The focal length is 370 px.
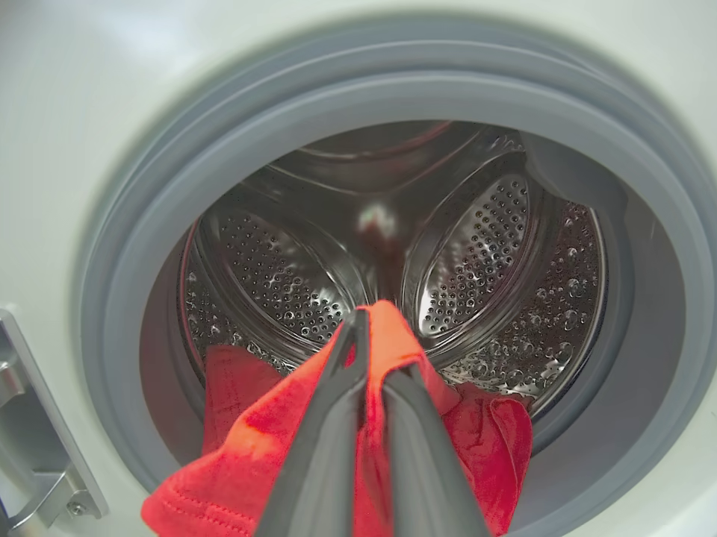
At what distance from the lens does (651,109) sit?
128 millimetres

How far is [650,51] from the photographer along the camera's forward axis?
0.119 metres

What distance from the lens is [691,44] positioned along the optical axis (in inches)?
4.61

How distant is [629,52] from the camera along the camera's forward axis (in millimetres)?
119

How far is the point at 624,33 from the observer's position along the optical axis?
0.385ft

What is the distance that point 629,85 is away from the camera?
4.93 inches

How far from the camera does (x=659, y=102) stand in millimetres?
126

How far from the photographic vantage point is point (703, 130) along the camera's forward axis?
129 millimetres
